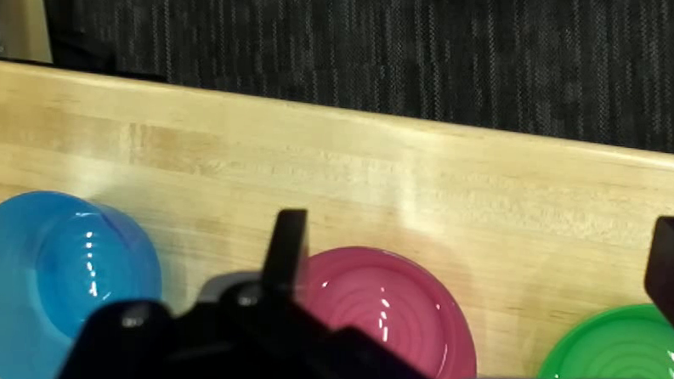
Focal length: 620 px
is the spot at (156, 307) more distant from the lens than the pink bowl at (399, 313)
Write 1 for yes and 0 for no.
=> 0
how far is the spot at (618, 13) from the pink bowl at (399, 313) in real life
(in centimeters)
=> 108.1 centimeters
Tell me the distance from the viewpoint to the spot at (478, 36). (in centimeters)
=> 127.3 centimeters
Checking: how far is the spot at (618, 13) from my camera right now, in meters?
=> 1.200 meters
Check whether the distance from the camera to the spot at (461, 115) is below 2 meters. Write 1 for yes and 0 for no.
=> 1
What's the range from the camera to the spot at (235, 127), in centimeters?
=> 38.4 centimeters
